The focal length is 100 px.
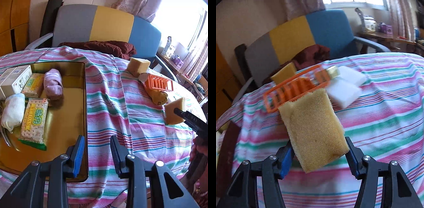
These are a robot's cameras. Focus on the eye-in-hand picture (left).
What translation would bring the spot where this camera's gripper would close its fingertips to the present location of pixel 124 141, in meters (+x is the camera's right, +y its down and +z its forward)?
(0.049, 0.027, 0.051)

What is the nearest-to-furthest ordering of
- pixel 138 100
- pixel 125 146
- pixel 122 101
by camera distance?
pixel 125 146 < pixel 122 101 < pixel 138 100

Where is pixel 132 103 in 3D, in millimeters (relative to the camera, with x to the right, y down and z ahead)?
(84, -2, 276)

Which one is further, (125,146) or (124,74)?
(124,74)

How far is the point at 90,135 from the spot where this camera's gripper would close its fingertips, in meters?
0.06

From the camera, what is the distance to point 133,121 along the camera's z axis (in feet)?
0.77

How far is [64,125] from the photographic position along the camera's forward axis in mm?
186

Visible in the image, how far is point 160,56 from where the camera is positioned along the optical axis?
1.08 m

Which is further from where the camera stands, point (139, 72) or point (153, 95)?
point (139, 72)

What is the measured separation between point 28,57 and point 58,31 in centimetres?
63.7

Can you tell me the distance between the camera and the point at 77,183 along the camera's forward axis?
0.397 ft

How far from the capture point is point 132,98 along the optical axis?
290 millimetres

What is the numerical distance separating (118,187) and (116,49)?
0.69 meters

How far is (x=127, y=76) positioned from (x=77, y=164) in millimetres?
350

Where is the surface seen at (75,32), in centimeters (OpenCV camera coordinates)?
(-25.3, -70.0, 73.8)

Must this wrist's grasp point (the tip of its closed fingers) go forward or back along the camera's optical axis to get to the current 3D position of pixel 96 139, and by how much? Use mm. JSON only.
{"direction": "forward", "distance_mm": 54}

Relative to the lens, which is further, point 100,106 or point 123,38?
point 123,38

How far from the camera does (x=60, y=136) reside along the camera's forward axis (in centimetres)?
16.8

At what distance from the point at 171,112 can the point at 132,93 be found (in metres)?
0.15

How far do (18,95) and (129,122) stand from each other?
25.4 cm

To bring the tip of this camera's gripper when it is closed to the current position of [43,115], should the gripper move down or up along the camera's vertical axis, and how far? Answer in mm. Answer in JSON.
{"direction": "up", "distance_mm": 26}

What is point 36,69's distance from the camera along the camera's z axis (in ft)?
0.76

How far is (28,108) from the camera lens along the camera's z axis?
0.16 metres

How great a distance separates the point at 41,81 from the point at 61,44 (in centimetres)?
80.6

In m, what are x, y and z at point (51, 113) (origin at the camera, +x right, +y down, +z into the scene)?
(-0.114, 0.019, 0.193)

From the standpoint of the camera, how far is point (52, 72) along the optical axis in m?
0.22

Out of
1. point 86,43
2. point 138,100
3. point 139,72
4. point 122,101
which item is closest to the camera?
point 122,101
